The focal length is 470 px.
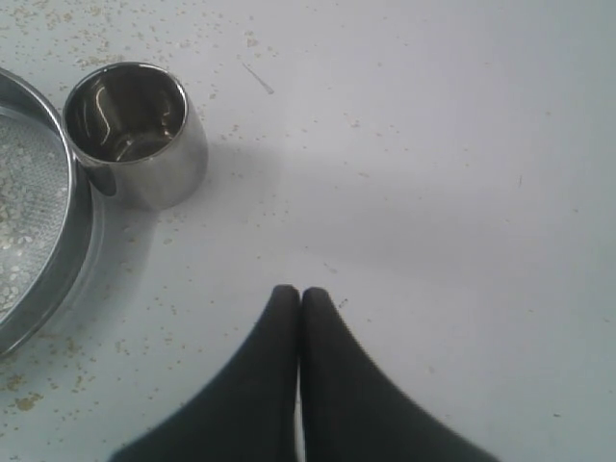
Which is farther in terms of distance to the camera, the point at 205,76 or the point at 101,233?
the point at 205,76

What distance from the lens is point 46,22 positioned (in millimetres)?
409

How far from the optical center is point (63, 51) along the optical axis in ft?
1.30

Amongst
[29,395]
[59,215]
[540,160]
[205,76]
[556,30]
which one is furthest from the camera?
[556,30]

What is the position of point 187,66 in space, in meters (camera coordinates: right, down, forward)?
(-0.099, -0.119, 0.392)

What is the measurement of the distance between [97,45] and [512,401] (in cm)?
40.6

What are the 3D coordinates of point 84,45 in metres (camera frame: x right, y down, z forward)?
(-0.186, -0.138, 0.399)

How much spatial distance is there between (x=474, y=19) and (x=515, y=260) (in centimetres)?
22.5

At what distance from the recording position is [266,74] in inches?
15.42

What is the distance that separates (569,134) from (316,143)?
19.8 centimetres

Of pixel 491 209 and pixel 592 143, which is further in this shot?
pixel 592 143

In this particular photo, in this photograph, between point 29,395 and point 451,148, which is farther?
point 451,148

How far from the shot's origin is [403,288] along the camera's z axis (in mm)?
317

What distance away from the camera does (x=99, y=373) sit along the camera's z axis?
0.29 metres

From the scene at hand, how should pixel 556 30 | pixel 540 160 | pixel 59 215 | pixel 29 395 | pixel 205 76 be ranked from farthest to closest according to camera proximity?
pixel 556 30 > pixel 205 76 > pixel 540 160 > pixel 59 215 > pixel 29 395

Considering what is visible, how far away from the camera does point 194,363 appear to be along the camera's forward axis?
0.959 feet

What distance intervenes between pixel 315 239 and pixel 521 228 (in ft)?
0.48

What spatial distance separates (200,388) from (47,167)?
0.632 ft

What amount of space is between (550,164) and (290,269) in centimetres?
21.3

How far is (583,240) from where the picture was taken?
336 mm

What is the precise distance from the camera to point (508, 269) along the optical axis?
32.4 cm

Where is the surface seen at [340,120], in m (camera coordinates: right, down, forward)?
(0.026, -0.072, 0.374)

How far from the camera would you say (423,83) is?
392 millimetres
